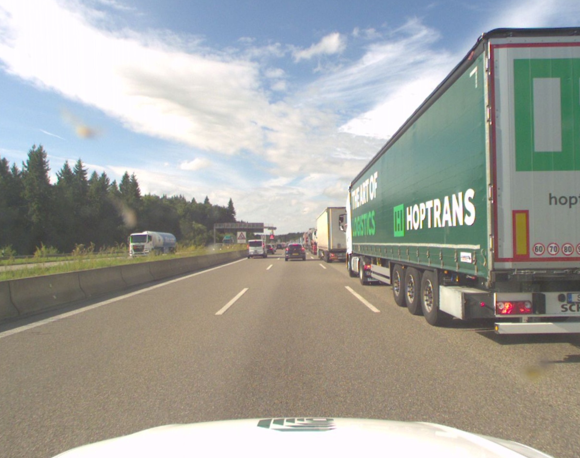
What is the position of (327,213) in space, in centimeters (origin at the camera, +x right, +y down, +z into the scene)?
(263, -101, 3246)

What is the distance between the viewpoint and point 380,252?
12.8 m

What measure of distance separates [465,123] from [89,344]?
21.1 feet

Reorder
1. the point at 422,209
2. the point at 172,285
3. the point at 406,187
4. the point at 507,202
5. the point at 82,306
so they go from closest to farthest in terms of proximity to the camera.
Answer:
the point at 507,202 < the point at 422,209 < the point at 406,187 < the point at 82,306 < the point at 172,285

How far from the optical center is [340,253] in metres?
32.9

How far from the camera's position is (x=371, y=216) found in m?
14.4

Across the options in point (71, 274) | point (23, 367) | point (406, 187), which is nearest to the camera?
point (23, 367)

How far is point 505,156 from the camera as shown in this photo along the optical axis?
558 cm

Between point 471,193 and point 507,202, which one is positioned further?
point 471,193

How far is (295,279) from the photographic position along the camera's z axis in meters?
19.9

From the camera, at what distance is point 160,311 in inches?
434

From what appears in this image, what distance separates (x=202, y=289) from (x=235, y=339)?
29.6ft

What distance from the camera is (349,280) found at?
62.8 feet

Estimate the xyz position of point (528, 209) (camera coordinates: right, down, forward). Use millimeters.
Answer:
(2939, -230, 5753)

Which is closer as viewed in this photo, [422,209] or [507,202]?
[507,202]

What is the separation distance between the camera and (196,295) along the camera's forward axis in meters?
14.5

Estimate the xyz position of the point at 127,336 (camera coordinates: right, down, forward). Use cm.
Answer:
(-280, 183, 799)

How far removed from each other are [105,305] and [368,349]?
8.48 m

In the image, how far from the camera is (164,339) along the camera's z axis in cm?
767

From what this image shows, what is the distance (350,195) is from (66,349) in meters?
14.4

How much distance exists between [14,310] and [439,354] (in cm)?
962

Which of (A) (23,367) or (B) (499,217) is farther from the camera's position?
(A) (23,367)

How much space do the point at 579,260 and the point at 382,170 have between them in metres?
7.05
